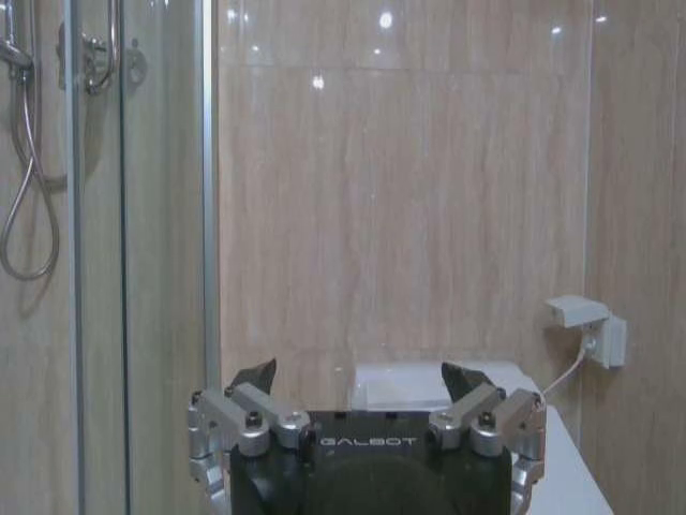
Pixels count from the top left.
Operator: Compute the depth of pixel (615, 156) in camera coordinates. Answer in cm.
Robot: 87.8
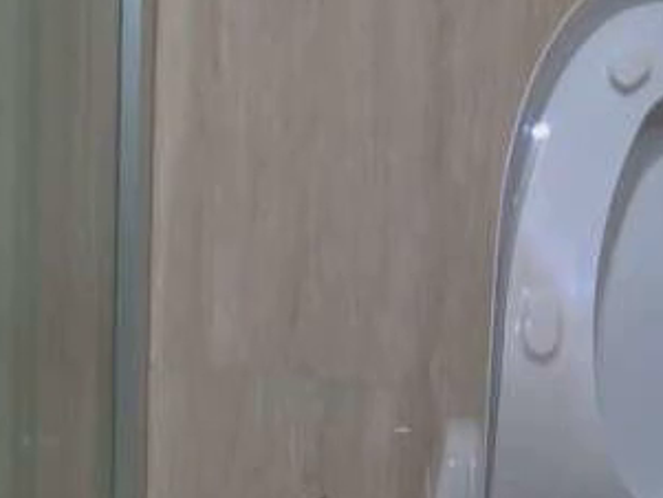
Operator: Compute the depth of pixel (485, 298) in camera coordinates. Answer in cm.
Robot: 90.2
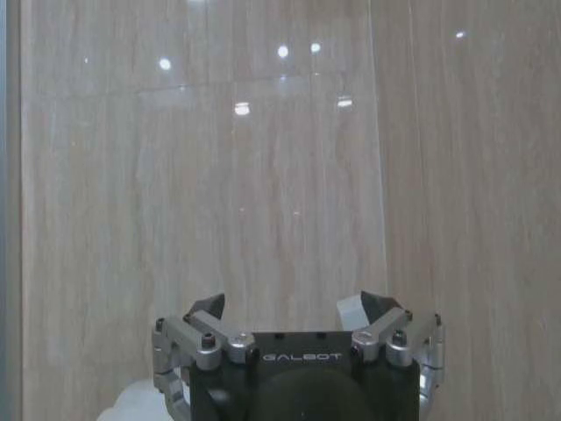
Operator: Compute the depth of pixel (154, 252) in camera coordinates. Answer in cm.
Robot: 79.3
